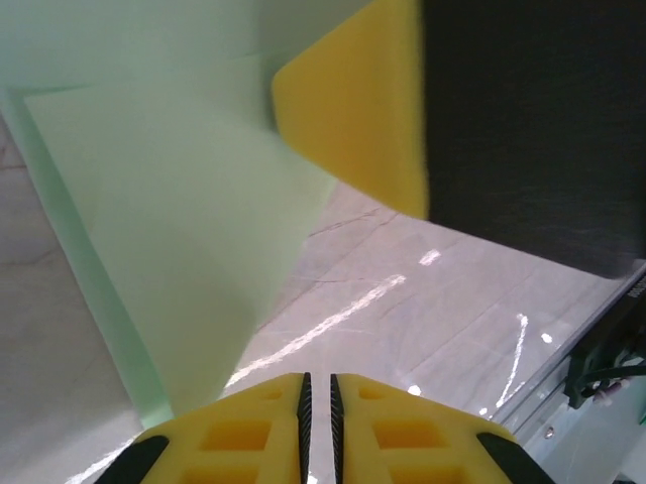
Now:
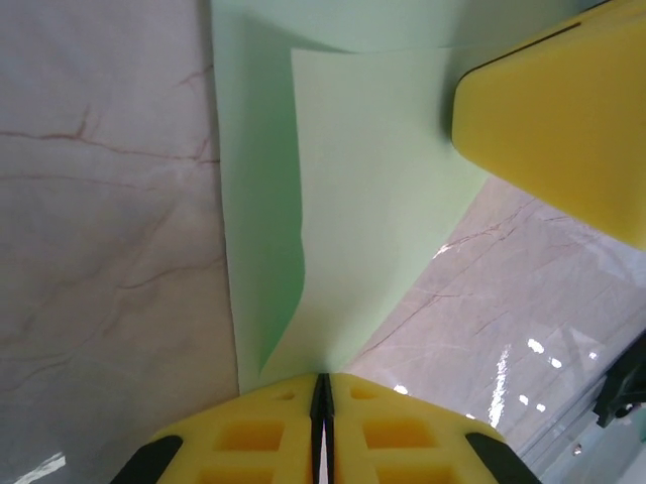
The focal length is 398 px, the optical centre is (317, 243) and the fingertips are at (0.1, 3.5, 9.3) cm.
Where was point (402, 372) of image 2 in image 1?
[296, 357]
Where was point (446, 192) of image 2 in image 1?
[297, 182]
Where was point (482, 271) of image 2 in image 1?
[369, 256]
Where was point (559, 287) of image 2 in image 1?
[476, 269]
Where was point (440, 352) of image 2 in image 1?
[340, 337]
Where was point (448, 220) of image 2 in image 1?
[308, 208]
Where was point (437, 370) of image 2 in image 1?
[341, 355]
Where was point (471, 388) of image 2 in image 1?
[392, 372]
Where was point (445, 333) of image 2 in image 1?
[340, 318]
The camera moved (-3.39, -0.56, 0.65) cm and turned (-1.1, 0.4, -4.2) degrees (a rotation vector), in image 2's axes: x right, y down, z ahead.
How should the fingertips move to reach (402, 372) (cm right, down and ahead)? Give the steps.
Same point in image 1: (296, 357)
Lens distortion: small
Corrected for the turn = (296, 357) rotated by (1.1, -0.4, 4.2) degrees = (285, 347)
Disparity in x = 285 − 402 = -117 px
Pixels from centre = 285 − 317 = -32 px
Depth = (focal length × move right − pixels from centre × move ahead) ÷ disparity = (398 × (-3.39) − (-32) × 0.65) ÷ (-117) = (-1349.22 − (-20.8)) ÷ (-117) = -1328.42 ÷ (-117) = 11.4 cm
Right of the camera = (x − centre x) × depth ÷ focal length = (402 − 317) × 11.4 ÷ 398 = 2.4 cm
Down from the camera = (y − centre y) × depth ÷ focal length = (372 − 243) × 11.4 ÷ 398 = 3.7 cm
Offset = (right, down, depth) − fingertips = (2.4, 3.7, 11.4) − (0.1, 3.5, 9.3) = (2.3, 0.2, 2.1) cm
Between the fingers? no
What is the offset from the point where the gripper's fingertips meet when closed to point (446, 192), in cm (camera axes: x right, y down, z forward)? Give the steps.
Same point in image 1: (297, 182)
Lens distortion: small
Corrected for the turn = (297, 182) rotated by (1.1, -0.4, 4.2) degrees = (299, 173)
Disparity in x = 299 − 446 = -147 px
Pixels from centre = 299 − 317 = -18 px
Depth = (focal length × move right − pixels from centre × move ahead) ÷ disparity = (398 × (-3.39) − (-18) × 0.65) ÷ (-147) = (-1349.22 − (-11.7)) ÷ (-147) = -1337.52 ÷ (-147) = 9.1 cm
Right of the camera = (x − centre x) × depth ÷ focal length = (446 − 317) × 9.1 ÷ 398 = 2.9 cm
Down from the camera = (y − centre y) × depth ÷ focal length = (192 − 243) × 9.1 ÷ 398 = -1.2 cm
Offset = (right, down, depth) − fingertips = (2.9, -1.2, 9.1) − (0.1, 3.5, 9.3) = (2.8, -4.7, -0.2) cm
Between the fingers? no
